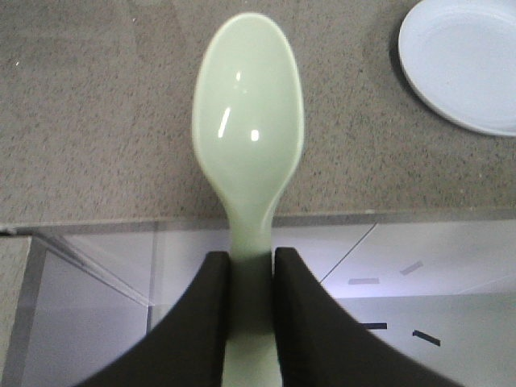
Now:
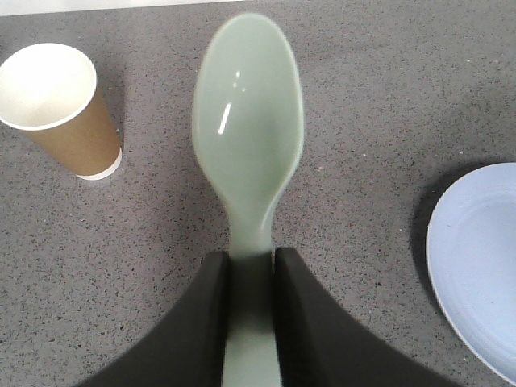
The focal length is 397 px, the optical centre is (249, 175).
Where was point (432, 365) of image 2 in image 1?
[395, 119]
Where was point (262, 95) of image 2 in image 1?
moved
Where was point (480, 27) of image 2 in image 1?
out of view
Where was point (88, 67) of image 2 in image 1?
out of view
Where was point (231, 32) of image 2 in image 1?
moved
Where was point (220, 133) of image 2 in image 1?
moved
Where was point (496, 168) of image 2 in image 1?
out of view
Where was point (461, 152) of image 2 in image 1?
out of view
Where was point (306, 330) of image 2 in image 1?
on the gripper
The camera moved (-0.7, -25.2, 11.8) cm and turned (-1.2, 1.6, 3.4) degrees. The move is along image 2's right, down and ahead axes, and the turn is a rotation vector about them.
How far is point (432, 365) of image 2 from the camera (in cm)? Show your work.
In image 1: (395, 119)
Lens distortion: small
With the camera's turn undone = (395, 119) rotated by (1.2, -1.6, -3.4) degrees = (379, 103)
Disparity in y = 103 − 365 = -262 px
Pixels from centre = 103 − 175 = -72 px
Depth = (focal length × move down − pixels from centre × move ahead) / disparity = (397 × (-25.2) − (-72) × 11.8) / (-262) = (-10004.4 − (-849.6)) / (-262) = -9154.8 / (-262) = 34.9 cm
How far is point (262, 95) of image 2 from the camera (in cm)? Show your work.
In image 1: it moved, so can't triangulate
Depth ≈ 14.4 cm
